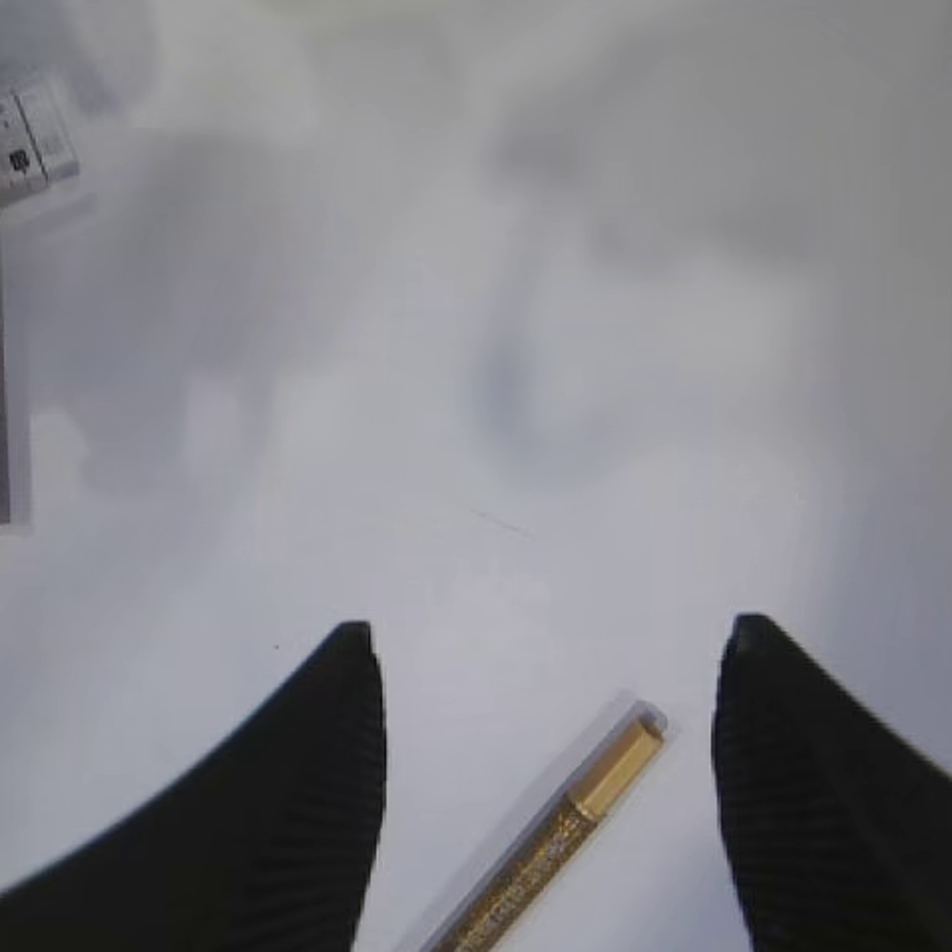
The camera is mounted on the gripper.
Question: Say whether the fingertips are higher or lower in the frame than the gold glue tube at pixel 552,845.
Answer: Higher

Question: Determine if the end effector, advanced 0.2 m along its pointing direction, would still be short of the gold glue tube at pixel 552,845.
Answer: No

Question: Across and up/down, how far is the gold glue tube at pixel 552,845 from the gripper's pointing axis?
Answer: Right: 0.004 m, down: 0.167 m

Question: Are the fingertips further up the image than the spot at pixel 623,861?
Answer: Yes

